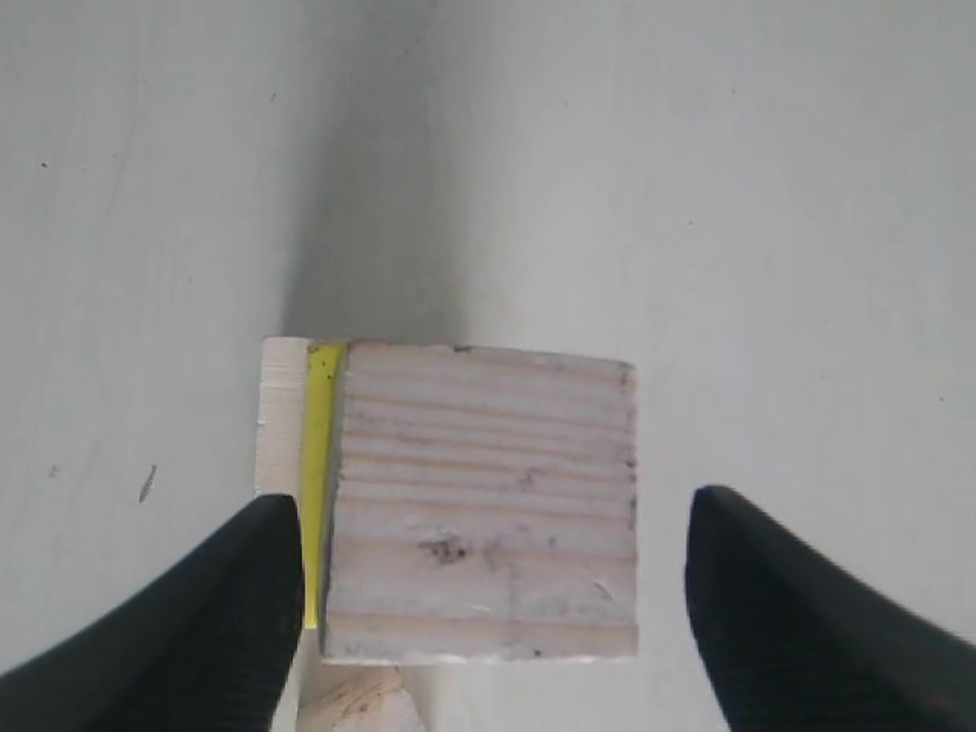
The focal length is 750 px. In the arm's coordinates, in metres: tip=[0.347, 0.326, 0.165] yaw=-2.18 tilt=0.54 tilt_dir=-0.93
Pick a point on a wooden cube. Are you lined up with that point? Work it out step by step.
Wooden cube: pixel (482, 491)
Going straight down, the gripper lands at: (495, 548)
Gap right in the image ≈ -0.002 m
Gap up in the image ≈ 0.008 m
Image right, in the arm's axes = (cos(yaw), sin(yaw)) = (cos(-2.18), sin(-2.18)) = (-0.572, -0.820)
Image up, in the arm's axes = (-sin(yaw), cos(yaw)) = (0.820, -0.572)
Move = gap right · image right + gap up · image up = -0.002 · (-0.572, -0.820) + 0.008 · (0.820, -0.572) = (0.008, -0.003) m
Target = tip + move = (0.347, 0.326) + (0.008, -0.003) = (0.355, 0.323) m
Distance to move = √(0.008² + (-0.003)²) = 0.009 m
Lined up (within 0.02 m)? 0.009 < 0.02, so yes
